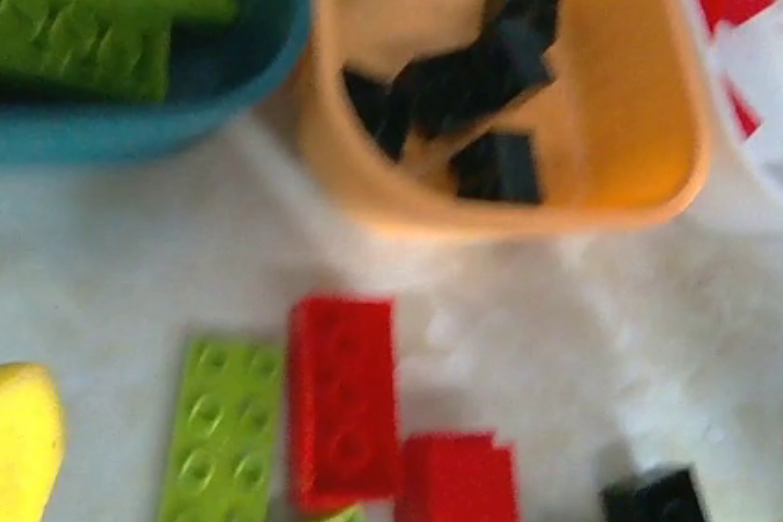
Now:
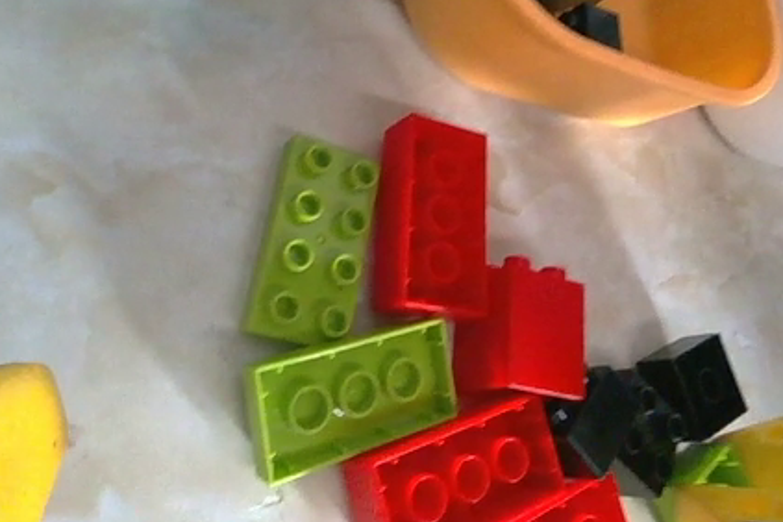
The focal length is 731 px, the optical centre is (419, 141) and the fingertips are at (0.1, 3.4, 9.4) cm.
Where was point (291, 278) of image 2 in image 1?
[191, 498]
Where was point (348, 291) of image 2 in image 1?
[257, 493]
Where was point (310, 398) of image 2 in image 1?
out of view
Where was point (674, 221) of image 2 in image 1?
[628, 320]
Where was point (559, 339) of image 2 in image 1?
[488, 515]
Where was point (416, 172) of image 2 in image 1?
[317, 356]
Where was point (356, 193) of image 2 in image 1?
[258, 386]
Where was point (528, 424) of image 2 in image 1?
out of view
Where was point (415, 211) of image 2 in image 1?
[318, 399]
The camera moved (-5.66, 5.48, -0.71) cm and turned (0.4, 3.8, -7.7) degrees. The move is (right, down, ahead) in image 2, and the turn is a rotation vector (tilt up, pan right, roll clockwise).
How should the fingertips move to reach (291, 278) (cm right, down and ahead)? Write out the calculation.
In image 1: (191, 498)
Lens distortion: small
With the camera's turn undone = (191, 498) rotated by (-0.4, -3.8, 7.7) degrees = (88, 475)
Parallax in x = 88 − 291 = -203 px
Pixels from centre = 88 − 419 = -331 px
Depth = (focal length × move right − pixels from centre × move ahead) / parallax = (731 × (-5.66) − (-331) × (-0.71)) / (-203) = (-4137.46 − 235.01) / (-203) = -4372.47 / (-203) = 21.5 cm
Right of the camera = (x − centre x) × depth / focal length = (291 − 419) × 21.5 / 731 = -3.8 cm
Down from the camera = (y − centre y) × depth / focal length = (278 − 141) × 21.5 / 731 = 4.0 cm
Offset = (right, down, depth) − fingertips = (-3.8, 4.0, 21.5) − (0.1, 3.4, 9.4) = (-3.9, 0.6, 12.1) cm
Is that point where the fingertips would close? no
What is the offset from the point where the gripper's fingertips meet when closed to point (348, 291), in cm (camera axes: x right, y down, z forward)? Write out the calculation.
In image 1: (257, 493)
Lens distortion: small
With the camera's turn undone = (257, 493) rotated by (-0.4, -3.8, 7.7) degrees = (157, 477)
Parallax in x = 157 − 348 = -191 px
Pixels from centre = 157 − 419 = -262 px
Depth = (focal length × move right − pixels from centre × move ahead) / parallax = (731 × (-5.66) − (-262) × (-0.71)) / (-191) = (-4137.46 − 186.02) / (-191) = -4323.48 / (-191) = 22.6 cm
Right of the camera = (x − centre x) × depth / focal length = (348 − 419) × 22.6 / 731 = -2.2 cm
Down from the camera = (y − centre y) × depth / focal length = (291 − 141) × 22.6 / 731 = 4.6 cm
Offset = (right, down, depth) − fingertips = (-2.2, 4.6, 22.6) − (0.1, 3.4, 9.4) = (-2.3, 1.2, 13.2) cm
Is that point where the fingertips would close? no
